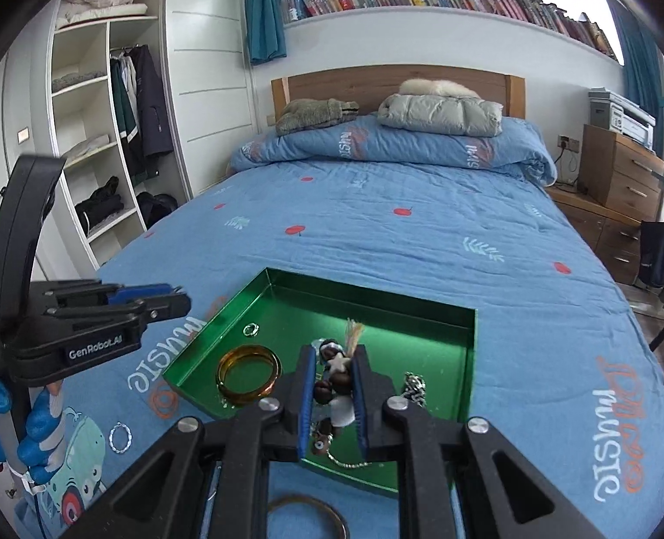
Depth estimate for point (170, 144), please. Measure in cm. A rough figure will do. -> around 117 cm
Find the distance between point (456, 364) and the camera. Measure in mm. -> around 259 mm
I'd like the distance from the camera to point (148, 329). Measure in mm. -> around 346 mm
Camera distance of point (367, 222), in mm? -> around 572 mm
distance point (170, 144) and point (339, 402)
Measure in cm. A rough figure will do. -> around 158 cm
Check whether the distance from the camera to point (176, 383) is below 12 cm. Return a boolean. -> false
